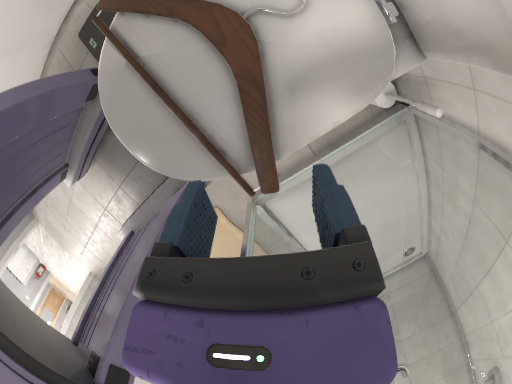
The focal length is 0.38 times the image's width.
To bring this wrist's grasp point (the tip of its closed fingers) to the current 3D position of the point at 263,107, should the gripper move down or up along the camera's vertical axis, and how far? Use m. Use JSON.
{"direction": "up", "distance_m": 0.104}

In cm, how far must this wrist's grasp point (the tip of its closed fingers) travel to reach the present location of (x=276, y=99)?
15.2

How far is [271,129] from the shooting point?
0.25m

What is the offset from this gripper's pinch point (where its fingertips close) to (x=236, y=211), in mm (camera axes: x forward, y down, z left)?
(800, 93, 97)

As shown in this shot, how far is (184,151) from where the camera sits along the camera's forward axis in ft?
0.89

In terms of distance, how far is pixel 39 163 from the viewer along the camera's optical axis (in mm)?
366

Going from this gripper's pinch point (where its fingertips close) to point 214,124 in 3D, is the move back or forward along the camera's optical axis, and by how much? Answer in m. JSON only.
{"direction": "forward", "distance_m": 0.115}

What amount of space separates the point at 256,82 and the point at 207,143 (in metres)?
0.10

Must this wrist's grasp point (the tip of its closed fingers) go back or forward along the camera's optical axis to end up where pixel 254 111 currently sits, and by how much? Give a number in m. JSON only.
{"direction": "forward", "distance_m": 0.090}

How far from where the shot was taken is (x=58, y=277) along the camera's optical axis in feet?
8.46

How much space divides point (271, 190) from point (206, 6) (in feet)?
0.88

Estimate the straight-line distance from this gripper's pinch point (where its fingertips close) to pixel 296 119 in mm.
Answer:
154

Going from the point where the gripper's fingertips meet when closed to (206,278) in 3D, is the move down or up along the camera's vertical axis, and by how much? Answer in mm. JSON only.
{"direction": "down", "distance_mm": 30}

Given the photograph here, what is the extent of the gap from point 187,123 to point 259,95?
0.332ft

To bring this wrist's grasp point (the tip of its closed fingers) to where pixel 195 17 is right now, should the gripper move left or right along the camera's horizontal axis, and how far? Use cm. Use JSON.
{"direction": "left", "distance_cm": 7.4}

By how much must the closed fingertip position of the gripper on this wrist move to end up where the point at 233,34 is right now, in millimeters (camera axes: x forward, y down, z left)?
(37, -181, 28)

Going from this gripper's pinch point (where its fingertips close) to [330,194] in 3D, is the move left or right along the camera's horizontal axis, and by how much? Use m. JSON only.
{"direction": "right", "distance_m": 0.035}

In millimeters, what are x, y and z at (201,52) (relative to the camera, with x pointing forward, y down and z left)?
(190, -174, 68)

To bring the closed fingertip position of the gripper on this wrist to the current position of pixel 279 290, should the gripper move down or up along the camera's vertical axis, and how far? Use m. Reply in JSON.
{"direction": "down", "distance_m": 0.030}

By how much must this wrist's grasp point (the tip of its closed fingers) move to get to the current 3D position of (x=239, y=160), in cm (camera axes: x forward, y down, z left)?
(14.8, -4.7, 2.7)
